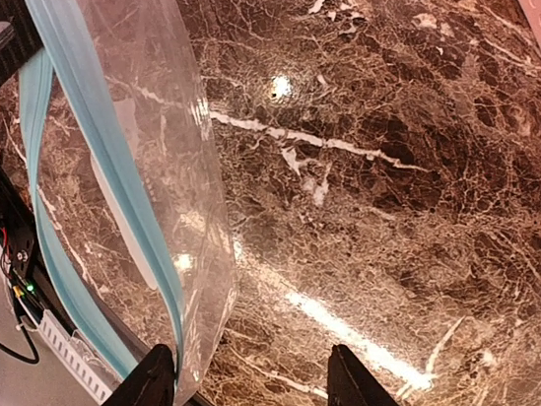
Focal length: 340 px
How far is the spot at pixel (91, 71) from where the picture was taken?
about 7.1 cm
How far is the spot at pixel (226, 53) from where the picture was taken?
about 23.0 cm
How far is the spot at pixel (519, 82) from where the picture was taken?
about 16.5 cm
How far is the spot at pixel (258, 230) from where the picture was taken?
about 22.7 cm
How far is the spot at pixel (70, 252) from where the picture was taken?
about 29.6 cm
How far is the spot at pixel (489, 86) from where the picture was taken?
about 17.2 cm
